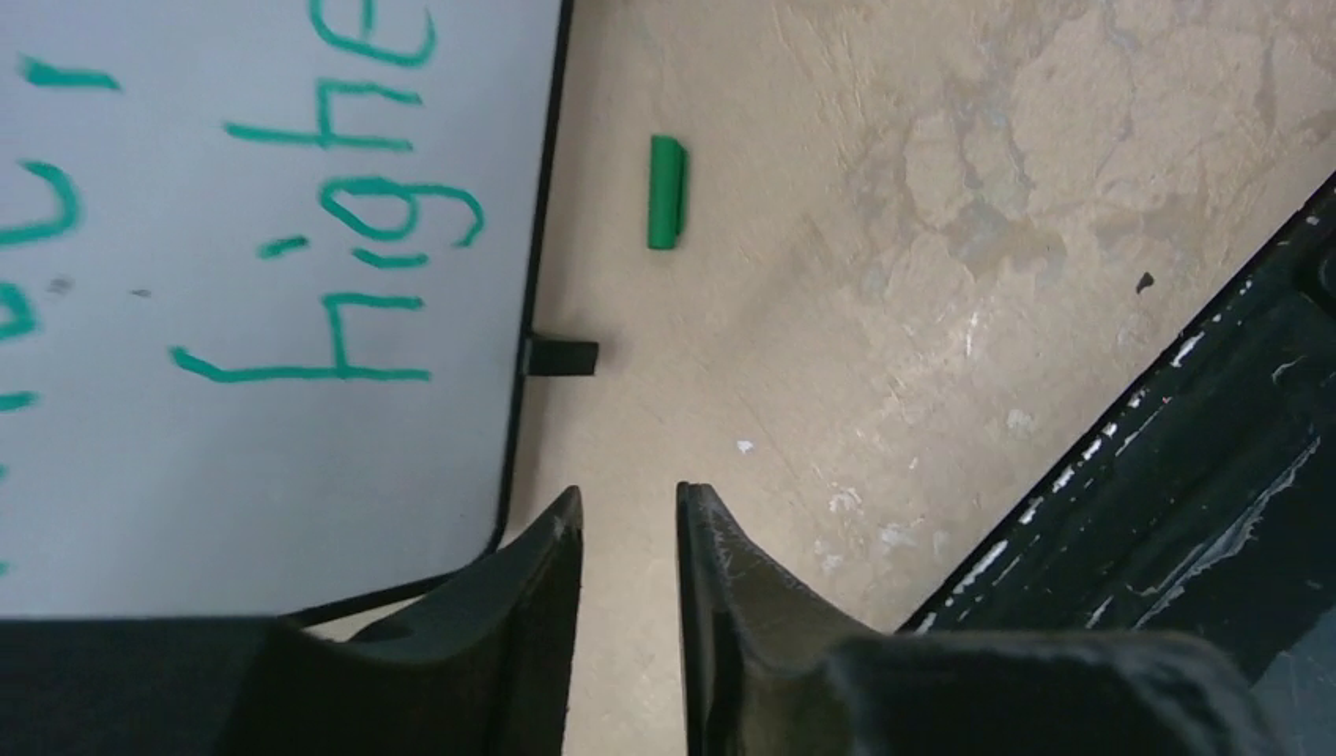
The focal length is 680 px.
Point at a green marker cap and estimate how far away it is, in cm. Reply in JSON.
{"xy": [665, 148], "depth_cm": 25.1}
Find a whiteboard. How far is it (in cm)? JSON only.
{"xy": [271, 153], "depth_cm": 16.5}
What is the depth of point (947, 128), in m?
0.260
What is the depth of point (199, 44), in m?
0.149
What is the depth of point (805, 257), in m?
0.263
